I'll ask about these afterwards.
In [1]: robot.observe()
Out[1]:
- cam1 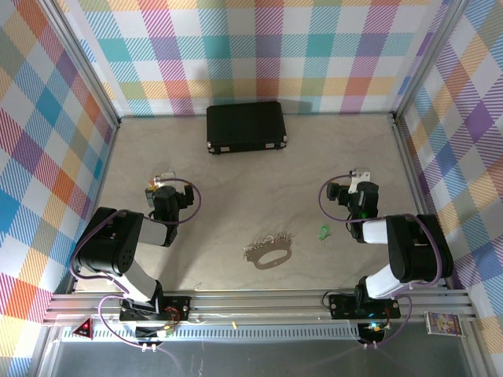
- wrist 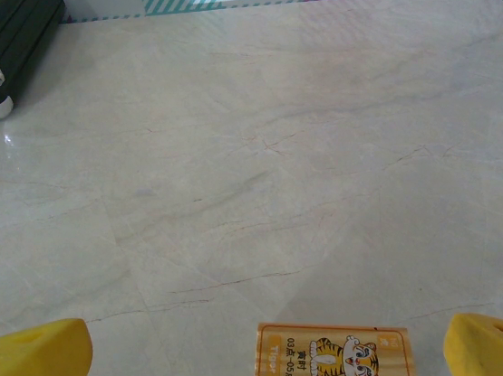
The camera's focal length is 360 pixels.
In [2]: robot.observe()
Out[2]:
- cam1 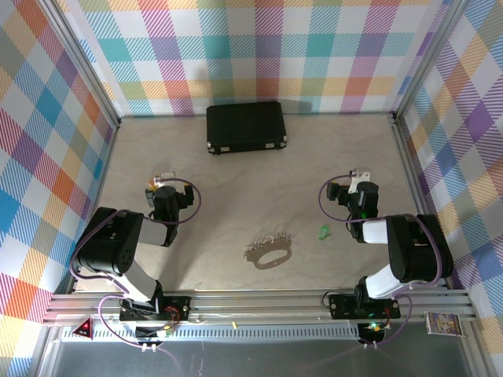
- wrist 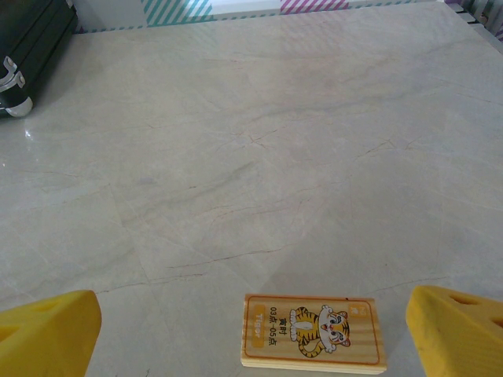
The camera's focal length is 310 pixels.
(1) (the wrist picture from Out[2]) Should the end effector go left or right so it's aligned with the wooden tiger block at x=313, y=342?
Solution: right
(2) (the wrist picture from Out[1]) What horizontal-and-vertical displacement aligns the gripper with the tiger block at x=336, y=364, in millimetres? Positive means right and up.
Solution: [+27, -43]
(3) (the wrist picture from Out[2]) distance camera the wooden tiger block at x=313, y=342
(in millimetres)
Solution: 133
